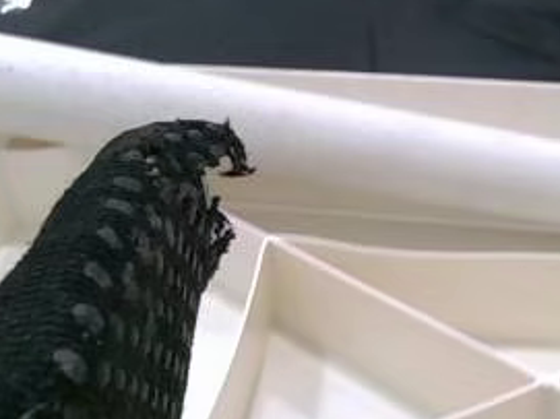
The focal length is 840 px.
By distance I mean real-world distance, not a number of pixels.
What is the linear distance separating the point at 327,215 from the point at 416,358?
8.7 cm

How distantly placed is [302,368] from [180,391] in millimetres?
164

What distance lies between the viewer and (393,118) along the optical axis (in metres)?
0.288

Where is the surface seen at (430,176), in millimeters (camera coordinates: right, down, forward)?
(51, -11, 283)

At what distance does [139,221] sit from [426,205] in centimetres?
21.8

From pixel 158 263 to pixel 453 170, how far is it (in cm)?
21.2

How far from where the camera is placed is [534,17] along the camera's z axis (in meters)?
0.478

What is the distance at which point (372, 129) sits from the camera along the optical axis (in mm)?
287

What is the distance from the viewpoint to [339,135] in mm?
289

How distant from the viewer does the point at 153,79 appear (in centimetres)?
30.7

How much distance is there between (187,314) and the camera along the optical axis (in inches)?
3.50

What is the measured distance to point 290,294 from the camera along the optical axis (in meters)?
0.258

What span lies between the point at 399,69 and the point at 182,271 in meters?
0.352

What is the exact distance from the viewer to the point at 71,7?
534 millimetres

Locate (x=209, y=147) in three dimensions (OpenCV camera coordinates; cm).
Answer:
(-0.8, -0.7, 9.9)

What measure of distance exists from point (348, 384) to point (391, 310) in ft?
0.088

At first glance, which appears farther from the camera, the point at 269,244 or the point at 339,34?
the point at 339,34

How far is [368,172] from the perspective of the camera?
0.289m

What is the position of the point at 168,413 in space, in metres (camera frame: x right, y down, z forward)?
(-0.010, 0.019, 0.083)
